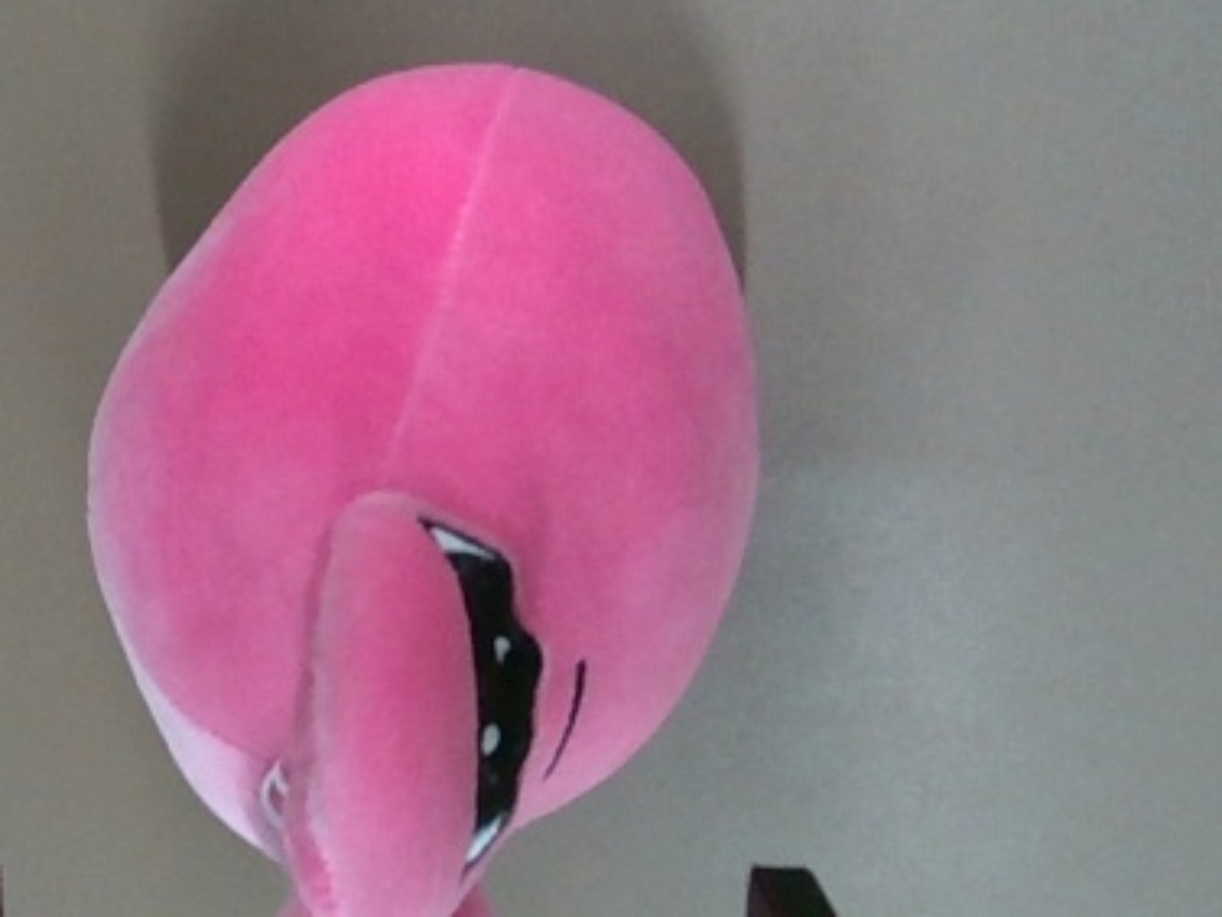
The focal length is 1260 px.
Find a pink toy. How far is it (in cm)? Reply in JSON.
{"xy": [446, 482], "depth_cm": 20.0}
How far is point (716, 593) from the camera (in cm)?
26.8
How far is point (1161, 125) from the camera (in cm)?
26.9
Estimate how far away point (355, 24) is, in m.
0.30
